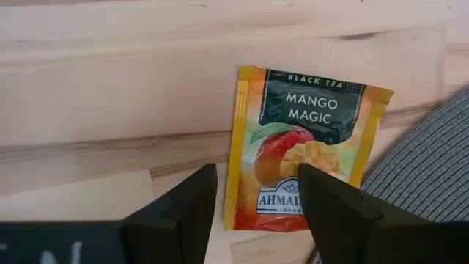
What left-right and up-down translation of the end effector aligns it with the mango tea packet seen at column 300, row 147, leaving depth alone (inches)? 0.7 inches to the right, 0.5 inches up
